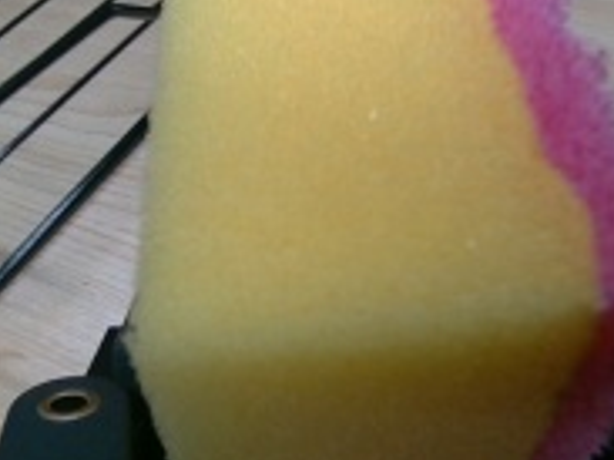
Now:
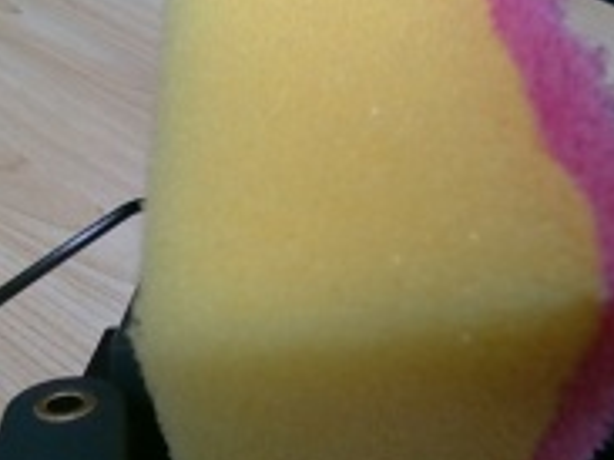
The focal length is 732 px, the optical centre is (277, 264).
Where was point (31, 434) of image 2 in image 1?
on the gripper
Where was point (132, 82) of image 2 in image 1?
out of view
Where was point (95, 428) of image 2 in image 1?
on the gripper
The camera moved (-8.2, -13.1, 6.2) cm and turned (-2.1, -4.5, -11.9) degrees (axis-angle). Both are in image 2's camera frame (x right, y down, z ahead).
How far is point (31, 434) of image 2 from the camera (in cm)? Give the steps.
Match in image 1: it moves with the camera, so can't triangulate
Estimated depth ~ 7.1 cm
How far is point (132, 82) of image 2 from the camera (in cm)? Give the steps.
Match in image 1: out of view, so can't triangulate
Estimated depth ~ 28.0 cm
